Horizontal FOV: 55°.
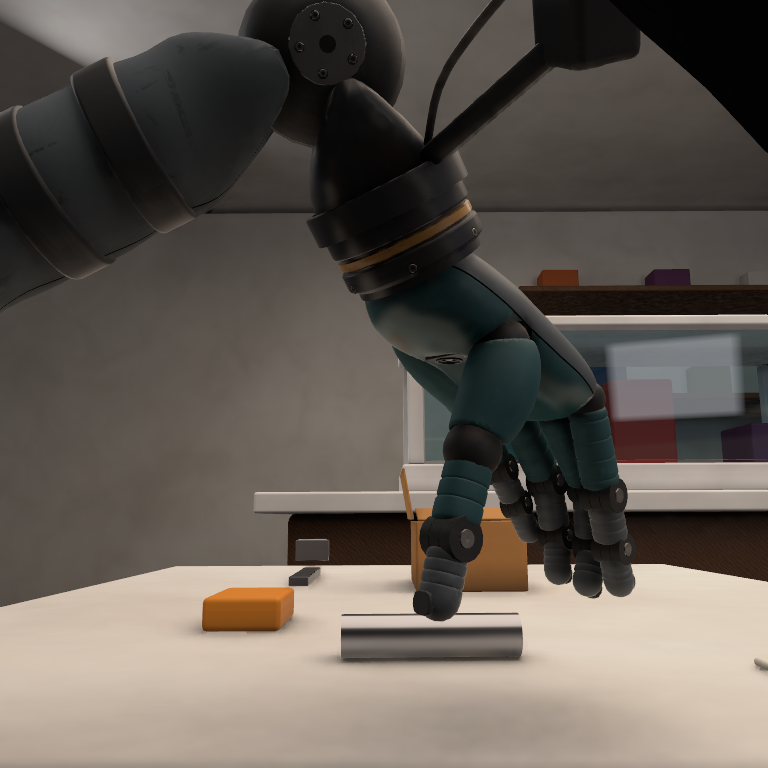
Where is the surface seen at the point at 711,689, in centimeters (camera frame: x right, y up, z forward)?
(16.3, -15.2, 36.7)

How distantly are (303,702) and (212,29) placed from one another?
3731 millimetres

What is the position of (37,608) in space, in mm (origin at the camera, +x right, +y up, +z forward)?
(-335, -217, 712)

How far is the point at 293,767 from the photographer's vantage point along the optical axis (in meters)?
0.26

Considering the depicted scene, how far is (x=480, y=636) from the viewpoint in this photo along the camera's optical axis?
44.5 cm

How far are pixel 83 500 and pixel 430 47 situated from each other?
12.309ft

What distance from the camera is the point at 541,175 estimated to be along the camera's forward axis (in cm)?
501.4

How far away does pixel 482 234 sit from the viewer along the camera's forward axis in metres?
5.53

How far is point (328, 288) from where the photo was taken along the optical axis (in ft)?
17.92

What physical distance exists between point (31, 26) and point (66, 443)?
9.292ft

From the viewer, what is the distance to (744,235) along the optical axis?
552.6 centimetres

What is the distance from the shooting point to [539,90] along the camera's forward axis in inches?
158.03

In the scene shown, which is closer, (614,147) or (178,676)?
(178,676)

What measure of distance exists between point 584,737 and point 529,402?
5.25 inches

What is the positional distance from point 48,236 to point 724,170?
5460mm

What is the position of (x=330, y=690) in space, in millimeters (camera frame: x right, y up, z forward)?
(-27, -153, 368)

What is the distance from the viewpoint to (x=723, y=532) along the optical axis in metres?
2.52

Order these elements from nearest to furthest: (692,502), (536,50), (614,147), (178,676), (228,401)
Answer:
1. (536,50)
2. (178,676)
3. (692,502)
4. (614,147)
5. (228,401)

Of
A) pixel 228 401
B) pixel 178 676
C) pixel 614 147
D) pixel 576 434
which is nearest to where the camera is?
pixel 576 434

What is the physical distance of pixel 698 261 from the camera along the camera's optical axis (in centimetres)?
549.1

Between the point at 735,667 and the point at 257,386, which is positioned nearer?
the point at 735,667

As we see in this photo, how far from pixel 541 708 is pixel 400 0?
3.52 meters

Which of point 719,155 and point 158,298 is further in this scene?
point 158,298
